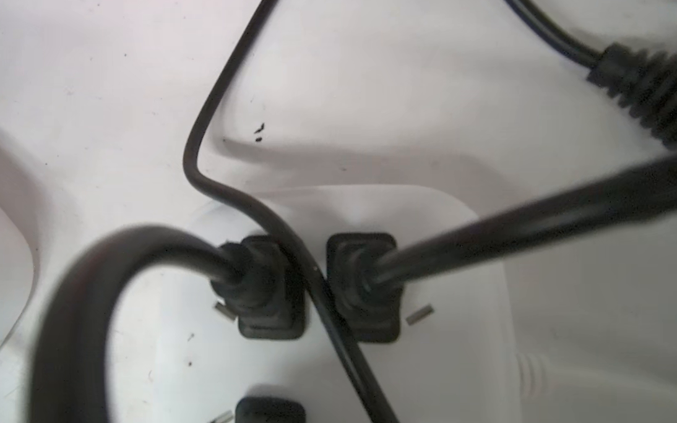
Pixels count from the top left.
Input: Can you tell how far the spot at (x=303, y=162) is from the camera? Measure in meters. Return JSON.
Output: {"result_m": 0.139}
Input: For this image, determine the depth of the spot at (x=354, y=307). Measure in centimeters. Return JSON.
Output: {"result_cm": 10.1}
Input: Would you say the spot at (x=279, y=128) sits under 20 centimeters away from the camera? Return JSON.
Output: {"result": true}
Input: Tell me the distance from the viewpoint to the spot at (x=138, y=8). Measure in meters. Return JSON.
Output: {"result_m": 0.155}
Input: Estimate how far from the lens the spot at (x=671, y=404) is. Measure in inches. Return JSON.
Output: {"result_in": 4.8}
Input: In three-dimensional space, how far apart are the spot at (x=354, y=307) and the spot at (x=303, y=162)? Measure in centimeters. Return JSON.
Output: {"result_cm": 5.5}
